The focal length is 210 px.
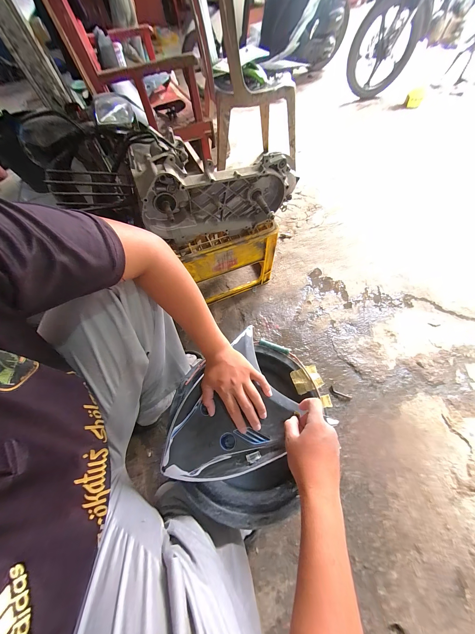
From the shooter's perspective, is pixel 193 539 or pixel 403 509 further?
pixel 403 509

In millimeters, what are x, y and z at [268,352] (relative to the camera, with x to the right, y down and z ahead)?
(73, 85, 501)

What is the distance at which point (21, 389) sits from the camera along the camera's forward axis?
20.3 centimetres

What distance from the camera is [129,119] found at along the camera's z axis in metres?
0.703

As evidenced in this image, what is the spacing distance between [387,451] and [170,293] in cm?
73.9

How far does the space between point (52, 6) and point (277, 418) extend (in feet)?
4.218

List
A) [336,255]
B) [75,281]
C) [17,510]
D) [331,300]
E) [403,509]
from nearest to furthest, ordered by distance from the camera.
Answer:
[17,510] → [75,281] → [403,509] → [331,300] → [336,255]

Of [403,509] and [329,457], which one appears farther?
[403,509]

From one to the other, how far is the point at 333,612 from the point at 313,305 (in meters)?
0.784

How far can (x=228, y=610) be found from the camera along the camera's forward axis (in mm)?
233

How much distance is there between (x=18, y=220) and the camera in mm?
201

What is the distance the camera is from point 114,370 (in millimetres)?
379

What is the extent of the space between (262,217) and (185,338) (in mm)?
515

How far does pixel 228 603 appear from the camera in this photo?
240 millimetres

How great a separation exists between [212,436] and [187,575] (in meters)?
0.171

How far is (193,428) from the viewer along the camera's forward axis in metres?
0.416

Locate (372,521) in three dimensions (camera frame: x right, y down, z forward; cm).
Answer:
(34.5, 52.2, 53.8)

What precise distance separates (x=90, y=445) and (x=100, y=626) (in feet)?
0.541

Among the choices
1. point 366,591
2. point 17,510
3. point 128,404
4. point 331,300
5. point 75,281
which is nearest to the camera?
point 17,510

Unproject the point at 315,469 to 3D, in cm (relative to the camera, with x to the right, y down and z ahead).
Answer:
(10.8, 21.1, 29.0)

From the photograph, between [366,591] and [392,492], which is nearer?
[366,591]

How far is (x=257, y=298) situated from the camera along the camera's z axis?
88.9 cm

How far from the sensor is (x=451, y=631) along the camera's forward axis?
448mm
